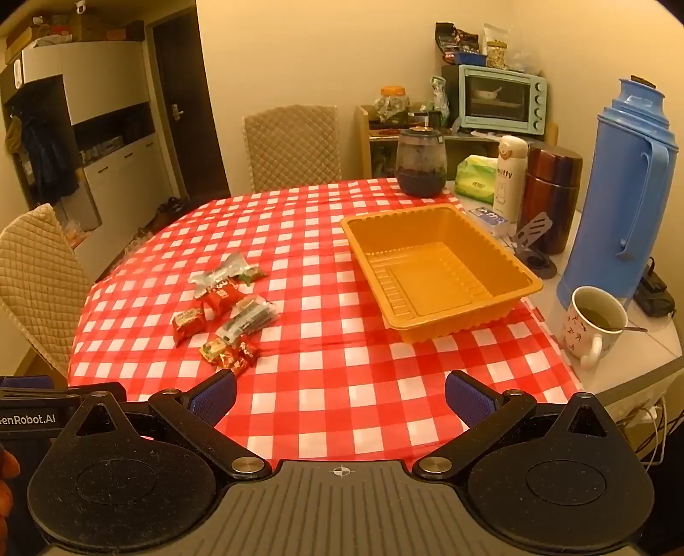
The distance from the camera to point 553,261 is 19.6 inches.
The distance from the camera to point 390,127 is 49.5 inches.
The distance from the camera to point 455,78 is 42.7 inches.
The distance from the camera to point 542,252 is 19.1 inches.
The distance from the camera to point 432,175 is 27.3 inches.
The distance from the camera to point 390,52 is 47.5 inches.
